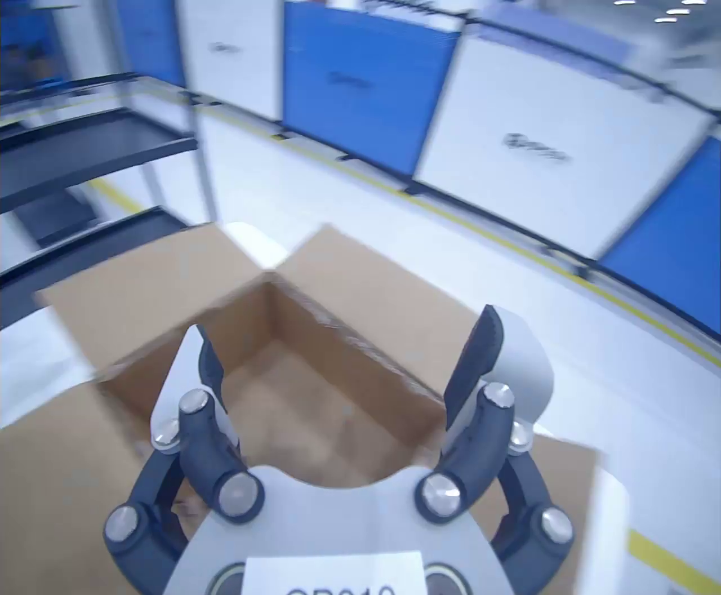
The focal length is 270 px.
Query: From the point at (x=495, y=57), how far is the point at (x=267, y=16) in centimeters?
Result: 180 centimeters
Query: Depth estimate for the point at (x=495, y=57), please. (in centimeters)
Result: 153 centimeters
Query: distance from camera to the point at (x=90, y=150) in centimeters?
Result: 61 centimeters
Query: Quick sanity check: the point at (x=500, y=173) more than 300 centimeters out from the camera?
Result: nope
Query: Camera-to-point at (x=485, y=461) range in centimeters?
Result: 7 centimeters
Query: Which is closer to the camera if you compare the point at (x=160, y=133) and the point at (x=267, y=16)?
Result: the point at (x=160, y=133)
